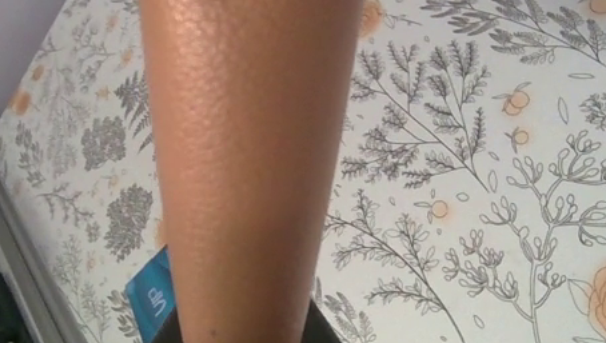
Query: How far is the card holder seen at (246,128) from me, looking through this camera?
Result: 0.043 meters
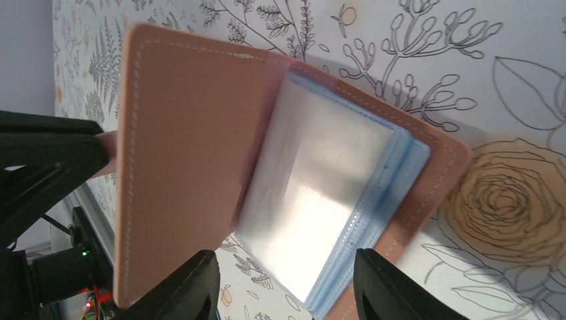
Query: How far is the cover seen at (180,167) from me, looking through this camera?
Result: 0.104 meters
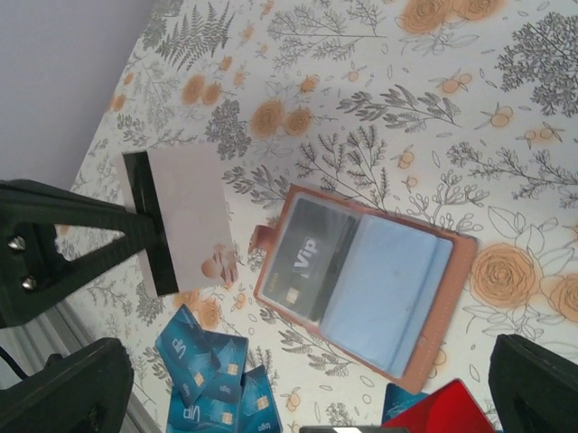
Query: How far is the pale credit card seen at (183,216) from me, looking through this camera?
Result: 0.217 meters
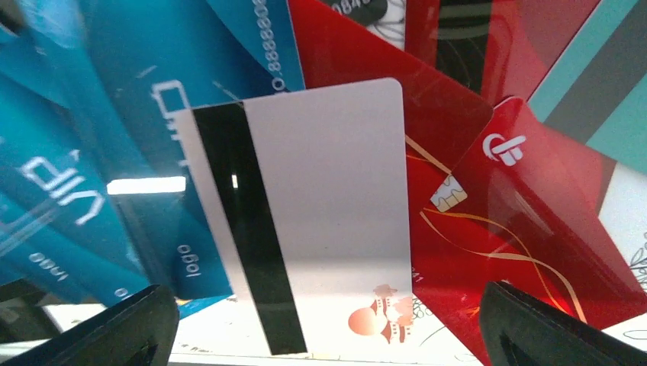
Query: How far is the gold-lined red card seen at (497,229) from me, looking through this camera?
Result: 0.091 meters
